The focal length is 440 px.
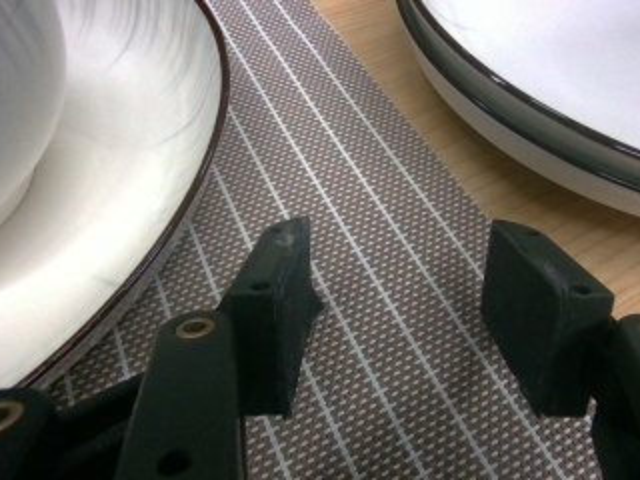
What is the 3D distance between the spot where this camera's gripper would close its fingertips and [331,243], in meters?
0.020

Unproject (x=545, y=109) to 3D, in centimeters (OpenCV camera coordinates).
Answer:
(4.7, -2.7, 8.6)

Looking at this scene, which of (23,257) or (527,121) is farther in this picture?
(23,257)

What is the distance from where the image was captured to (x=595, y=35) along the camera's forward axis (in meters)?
0.146

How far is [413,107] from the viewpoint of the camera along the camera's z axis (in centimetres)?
14.7

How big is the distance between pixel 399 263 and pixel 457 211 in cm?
2.4

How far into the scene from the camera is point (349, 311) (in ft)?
0.361

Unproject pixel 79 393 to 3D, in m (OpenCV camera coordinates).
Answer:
(-0.055, 0.035, 0.105)

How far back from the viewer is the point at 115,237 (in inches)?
4.63

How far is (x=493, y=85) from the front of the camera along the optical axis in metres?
0.093

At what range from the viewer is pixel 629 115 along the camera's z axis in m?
0.123

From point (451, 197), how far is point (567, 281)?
6.7 centimetres

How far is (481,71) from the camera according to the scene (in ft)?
0.308

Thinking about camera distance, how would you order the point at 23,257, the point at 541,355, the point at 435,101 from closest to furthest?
the point at 541,355 → the point at 23,257 → the point at 435,101

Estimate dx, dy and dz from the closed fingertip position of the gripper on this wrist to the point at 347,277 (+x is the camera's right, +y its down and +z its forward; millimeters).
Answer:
(-13, 2, 3)

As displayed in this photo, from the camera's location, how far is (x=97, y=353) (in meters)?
0.110

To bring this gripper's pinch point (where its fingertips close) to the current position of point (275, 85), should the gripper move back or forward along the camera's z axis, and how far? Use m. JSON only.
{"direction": "forward", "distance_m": 0.044}

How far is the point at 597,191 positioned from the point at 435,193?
4.5 centimetres

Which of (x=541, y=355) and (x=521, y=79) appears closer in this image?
(x=541, y=355)

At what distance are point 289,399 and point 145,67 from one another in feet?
0.399

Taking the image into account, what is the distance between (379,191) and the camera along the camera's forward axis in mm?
129

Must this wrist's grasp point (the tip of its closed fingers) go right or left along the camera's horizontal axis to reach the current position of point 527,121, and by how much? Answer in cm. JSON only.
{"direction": "right", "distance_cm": 2.5}

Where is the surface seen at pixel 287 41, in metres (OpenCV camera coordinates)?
(-0.012, -0.077, 0.169)

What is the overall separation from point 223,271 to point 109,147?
0.055 metres

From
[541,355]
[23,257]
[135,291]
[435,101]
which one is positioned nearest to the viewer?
[541,355]

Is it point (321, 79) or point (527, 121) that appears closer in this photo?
point (527, 121)

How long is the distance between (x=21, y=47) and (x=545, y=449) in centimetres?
13.1
